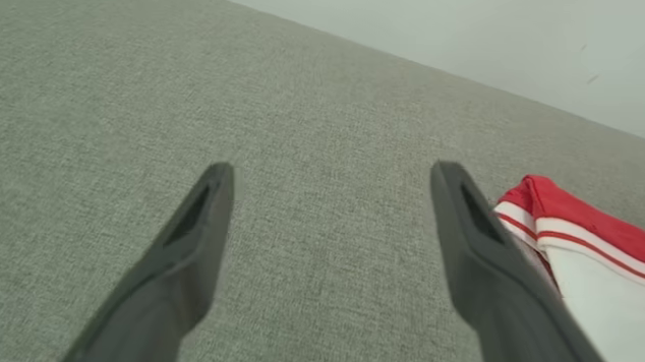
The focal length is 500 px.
The spot at (356, 39) farther than the spot at (210, 336) by? Reply in plain English.
Depth difference is 44.9 cm.
The spot at (309, 251) farther than the spot at (244, 318) by? Reply in plain English.
Depth difference is 2.9 cm.
The spot at (13, 24) farther than the spot at (210, 238) by? Reply in plain English.
Depth difference is 23.9 cm.
Need depth of the spot at (206, 104) from the camera. Reply in plain English.
It's about 29.1 cm away.
Please determine how far apart the spot at (206, 104) and the spot at (13, 24) are. Reply in plain English.
Just about 15.7 cm.
distance from the spot at (356, 39) to the spot at (309, 251)? Reply in plain English.
About 46.8 cm.
What is the direct line distance between the spot at (244, 318) and the spot at (210, 238)? Reply in plain English.
My estimate is 11.7 cm.
